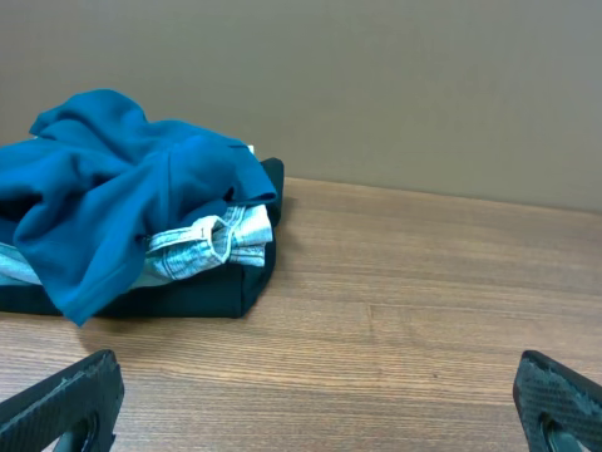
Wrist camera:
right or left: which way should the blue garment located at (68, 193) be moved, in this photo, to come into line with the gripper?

right

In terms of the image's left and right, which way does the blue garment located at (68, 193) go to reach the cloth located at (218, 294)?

right

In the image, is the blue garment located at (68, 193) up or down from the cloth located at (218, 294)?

up

